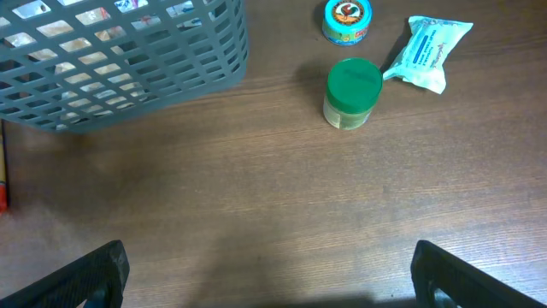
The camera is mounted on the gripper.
(1) In the eye-in-hand camera, how far vertically is the green-lidded jar @ (354, 82) from the gripper's approach line (centimetres)?
Solution: 0.9cm up.
(2) to point at the white-green packet @ (438, 33) how must the gripper move in left right and up down
I need it in centimetres.
Solution: 24.0cm to the right; 6.3cm up.
(3) side-to-side offset of the green-lidded jar @ (354, 82) from fingertips
I need it in centimetres.
Solution: 9.9cm to the right.
